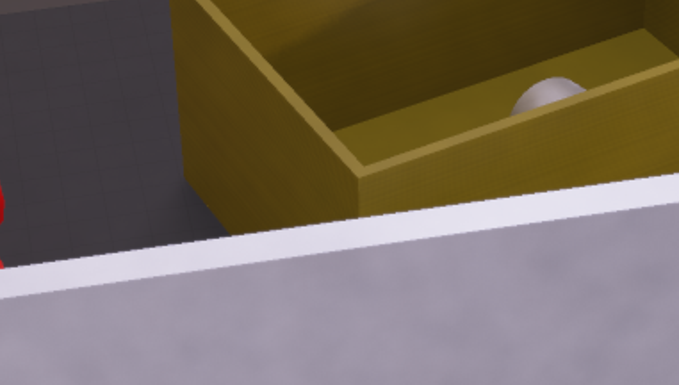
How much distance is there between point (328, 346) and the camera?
40.30 inches

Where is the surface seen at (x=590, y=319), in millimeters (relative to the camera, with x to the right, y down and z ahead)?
(115, 58, 1045)

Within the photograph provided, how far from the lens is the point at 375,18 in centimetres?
155.3

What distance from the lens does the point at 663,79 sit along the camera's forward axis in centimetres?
134.7

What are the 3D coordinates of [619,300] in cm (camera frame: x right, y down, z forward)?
(12.8, 4.9, 104.1)

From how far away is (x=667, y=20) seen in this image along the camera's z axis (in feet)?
5.417

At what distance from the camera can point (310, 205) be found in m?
1.352

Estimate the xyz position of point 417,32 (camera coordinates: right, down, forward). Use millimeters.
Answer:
(55, -111, 1579)

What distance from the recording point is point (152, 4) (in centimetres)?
173.5

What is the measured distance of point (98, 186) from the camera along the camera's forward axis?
1.553 meters

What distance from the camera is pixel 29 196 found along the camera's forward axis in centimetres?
154.5

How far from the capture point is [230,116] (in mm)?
1432
